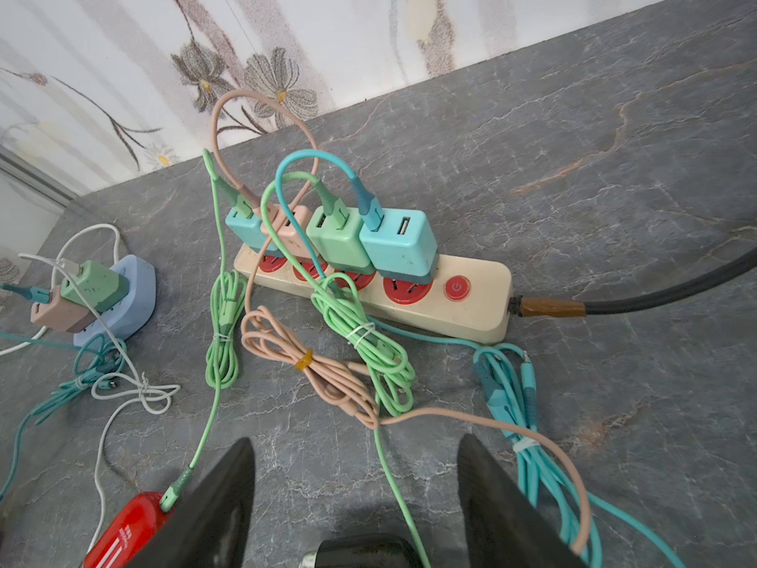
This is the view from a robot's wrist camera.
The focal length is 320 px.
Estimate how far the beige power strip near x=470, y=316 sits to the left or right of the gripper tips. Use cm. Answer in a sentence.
The lateral move that lines the hand up with the beige power strip near x=470, y=316 is 7.4 cm right.
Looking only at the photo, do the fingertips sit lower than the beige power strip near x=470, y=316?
Yes.
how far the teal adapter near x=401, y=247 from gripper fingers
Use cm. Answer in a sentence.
The distance separating the teal adapter near x=401, y=247 from the fingertips is 11.7 cm.
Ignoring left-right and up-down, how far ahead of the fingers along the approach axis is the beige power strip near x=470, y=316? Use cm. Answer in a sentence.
Along where the gripper points, the separation between its tips and the beige power strip near x=470, y=316 is 10.7 cm.
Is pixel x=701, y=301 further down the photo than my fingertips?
No.
